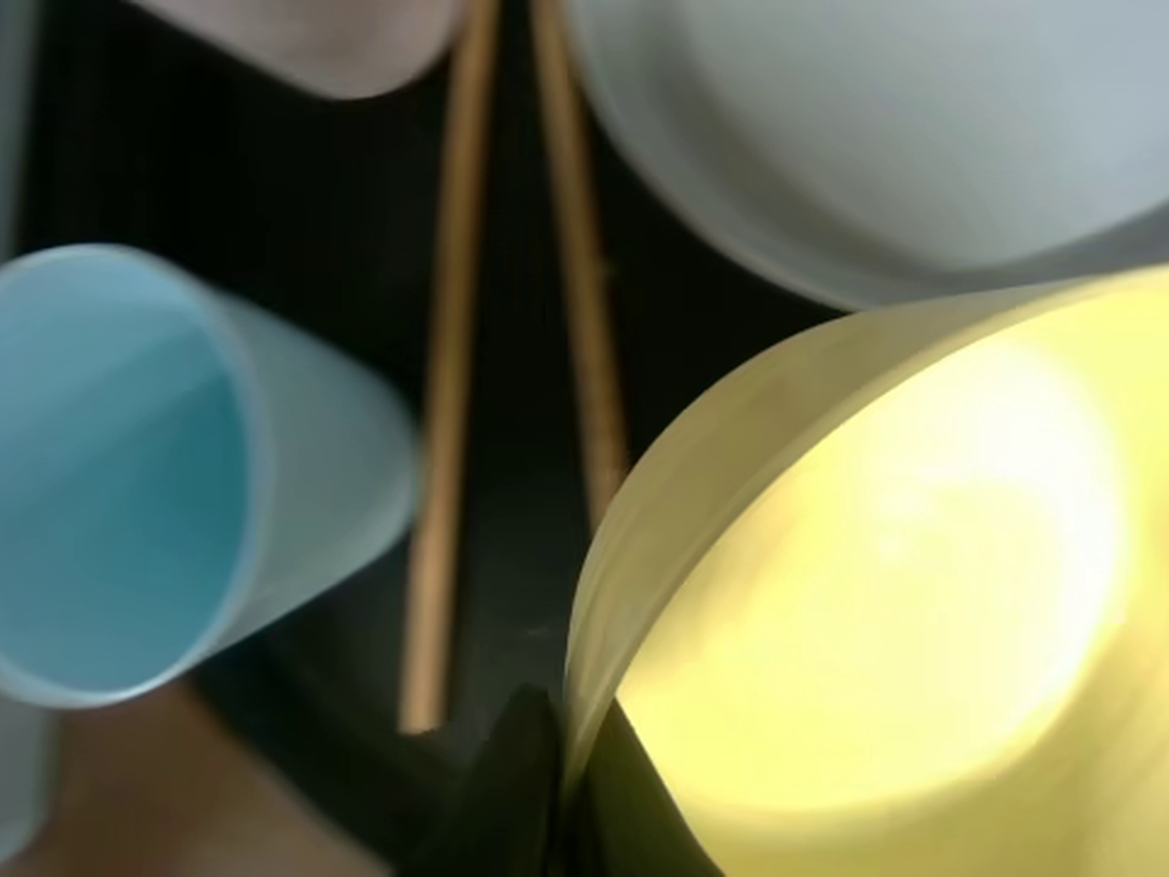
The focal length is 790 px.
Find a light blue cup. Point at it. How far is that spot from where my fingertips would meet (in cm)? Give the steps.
Where the fingertips would meet: pixel (559, 727), depth: about 9.5 cm
Light blue cup: pixel (154, 466), depth: about 17.6 cm
Forward = object depth - fingertip depth = 17.6 - 9.5 = 8.1 cm
Right of the fingertips: about -9.1 cm
Down from the fingertips: about -2.8 cm
Total distance = sqrt(forward^2 + right^2 + down^2) = sqrt(8.1^2 + (-9.1)^2 + (-2.8)^2) = 12.5 cm
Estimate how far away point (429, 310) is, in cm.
20.8
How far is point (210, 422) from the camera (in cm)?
18.6
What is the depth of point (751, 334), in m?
0.186
